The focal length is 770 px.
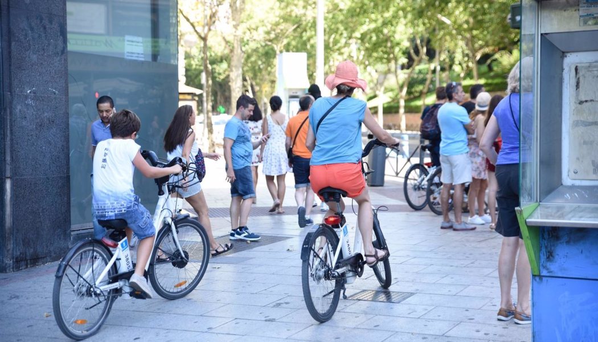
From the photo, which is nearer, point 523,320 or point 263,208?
point 523,320

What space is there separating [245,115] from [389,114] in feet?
170

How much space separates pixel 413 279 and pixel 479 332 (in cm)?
178

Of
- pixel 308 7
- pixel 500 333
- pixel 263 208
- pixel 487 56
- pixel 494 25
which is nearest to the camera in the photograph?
pixel 500 333

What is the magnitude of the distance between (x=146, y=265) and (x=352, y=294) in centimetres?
174

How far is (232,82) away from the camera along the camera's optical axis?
1243 inches

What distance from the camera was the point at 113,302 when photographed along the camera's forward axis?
17.8 ft

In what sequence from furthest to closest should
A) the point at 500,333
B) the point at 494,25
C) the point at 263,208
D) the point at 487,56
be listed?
the point at 487,56, the point at 494,25, the point at 263,208, the point at 500,333

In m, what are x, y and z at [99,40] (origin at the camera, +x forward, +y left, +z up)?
(9.24, 2.39, 1.56)

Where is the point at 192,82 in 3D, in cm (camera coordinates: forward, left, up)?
(6450, 891, 734)

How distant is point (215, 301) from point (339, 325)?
4.08 feet

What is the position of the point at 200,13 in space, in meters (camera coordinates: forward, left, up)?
(29.97, 3.81, 6.10)

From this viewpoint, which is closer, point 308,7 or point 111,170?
point 111,170

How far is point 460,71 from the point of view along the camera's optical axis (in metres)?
53.6

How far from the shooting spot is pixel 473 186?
10.2 m

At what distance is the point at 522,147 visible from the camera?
3883mm

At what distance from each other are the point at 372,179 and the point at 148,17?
22.2 ft

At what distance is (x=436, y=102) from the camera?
36.8 ft

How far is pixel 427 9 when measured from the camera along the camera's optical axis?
26.0 meters

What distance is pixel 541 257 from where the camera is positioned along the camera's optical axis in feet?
12.5

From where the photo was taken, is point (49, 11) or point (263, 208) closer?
point (49, 11)

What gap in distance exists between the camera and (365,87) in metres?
5.85

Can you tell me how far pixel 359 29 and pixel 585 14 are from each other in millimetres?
35959
